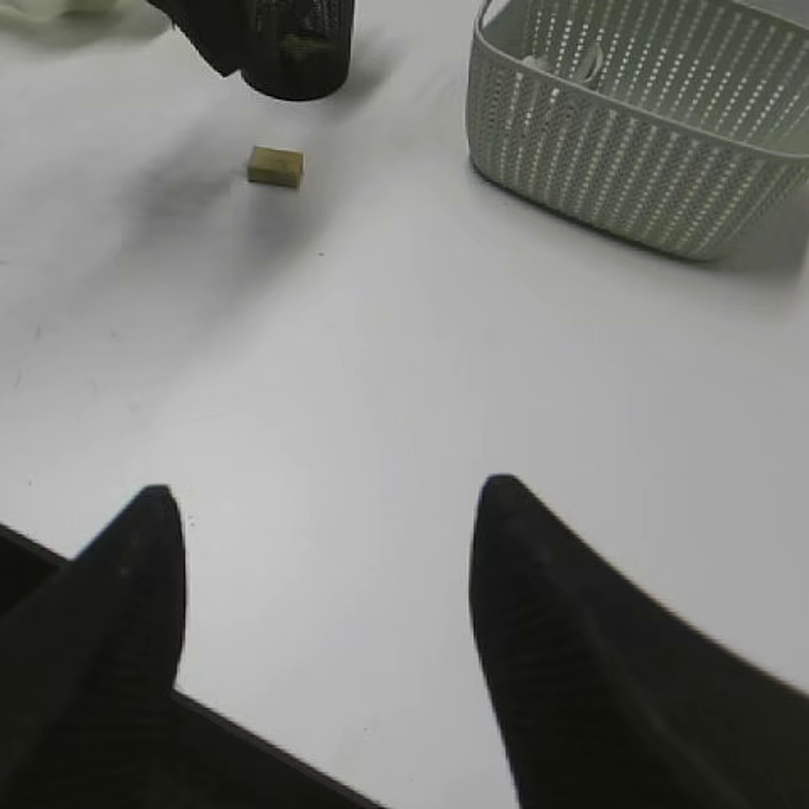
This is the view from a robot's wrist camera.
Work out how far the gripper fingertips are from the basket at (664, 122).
37.8 cm, roughly.
